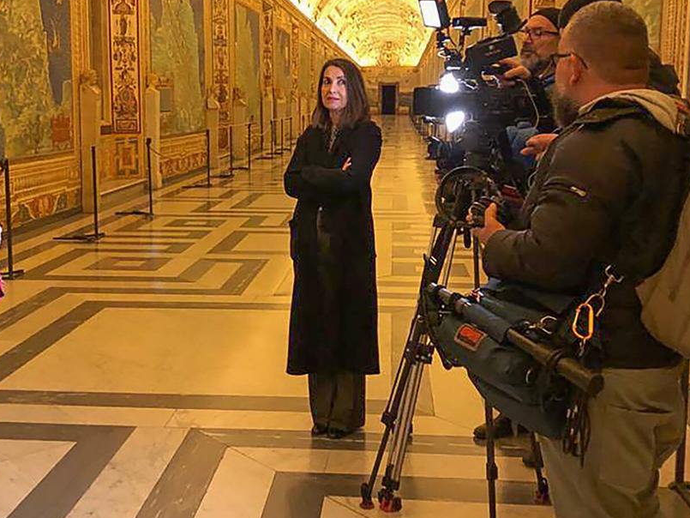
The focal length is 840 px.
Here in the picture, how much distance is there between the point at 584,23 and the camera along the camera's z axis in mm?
2072

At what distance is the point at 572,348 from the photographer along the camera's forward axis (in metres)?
2.05

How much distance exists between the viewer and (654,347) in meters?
2.13

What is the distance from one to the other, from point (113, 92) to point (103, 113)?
418 mm

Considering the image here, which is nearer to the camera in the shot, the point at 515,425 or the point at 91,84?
the point at 515,425

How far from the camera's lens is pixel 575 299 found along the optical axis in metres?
2.10

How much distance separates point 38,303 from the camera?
22.8 feet

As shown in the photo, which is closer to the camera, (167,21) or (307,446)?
(307,446)

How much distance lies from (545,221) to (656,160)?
0.96 feet

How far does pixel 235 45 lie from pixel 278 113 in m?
6.34

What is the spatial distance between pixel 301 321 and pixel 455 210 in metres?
1.41

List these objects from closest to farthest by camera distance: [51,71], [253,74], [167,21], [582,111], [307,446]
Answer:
[582,111] → [307,446] → [51,71] → [167,21] → [253,74]

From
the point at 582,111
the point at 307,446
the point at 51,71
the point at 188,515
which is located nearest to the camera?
the point at 582,111

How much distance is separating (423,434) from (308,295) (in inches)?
39.6

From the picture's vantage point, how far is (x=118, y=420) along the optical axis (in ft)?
14.8

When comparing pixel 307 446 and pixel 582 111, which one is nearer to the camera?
pixel 582 111

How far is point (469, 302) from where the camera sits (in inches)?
88.6

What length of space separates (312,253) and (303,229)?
0.13m

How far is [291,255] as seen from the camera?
13.2 ft

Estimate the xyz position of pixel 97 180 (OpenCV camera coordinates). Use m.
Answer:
(-3.37, -1.07, 11.29)

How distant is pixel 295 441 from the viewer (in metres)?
4.25

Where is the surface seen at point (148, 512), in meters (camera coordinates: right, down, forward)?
(-0.82, 1.06, 3.51)

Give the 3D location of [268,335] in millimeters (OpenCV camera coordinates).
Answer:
(-561, 562, 6146)
